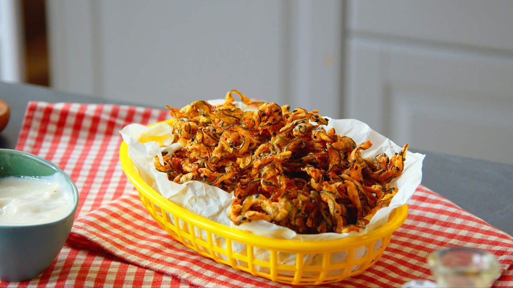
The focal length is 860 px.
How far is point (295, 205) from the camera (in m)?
0.679
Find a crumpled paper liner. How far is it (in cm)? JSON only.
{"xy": [222, 200], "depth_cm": 72.1}
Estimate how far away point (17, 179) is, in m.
0.773
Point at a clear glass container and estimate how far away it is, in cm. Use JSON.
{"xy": [463, 267], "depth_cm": 53.3}
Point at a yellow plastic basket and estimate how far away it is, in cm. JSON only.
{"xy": [273, 249], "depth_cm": 67.4}
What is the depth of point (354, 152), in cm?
73.1
